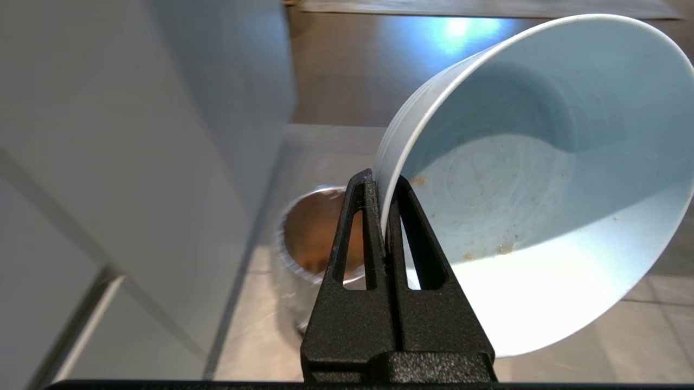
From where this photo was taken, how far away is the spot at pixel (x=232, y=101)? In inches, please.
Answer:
27.2 inches
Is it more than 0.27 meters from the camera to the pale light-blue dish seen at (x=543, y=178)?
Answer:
no
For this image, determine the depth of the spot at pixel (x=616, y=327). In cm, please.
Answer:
77.2 centimeters
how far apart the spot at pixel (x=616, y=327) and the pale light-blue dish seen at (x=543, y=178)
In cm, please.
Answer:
79.2 centimeters
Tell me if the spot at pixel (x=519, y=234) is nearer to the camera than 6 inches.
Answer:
no
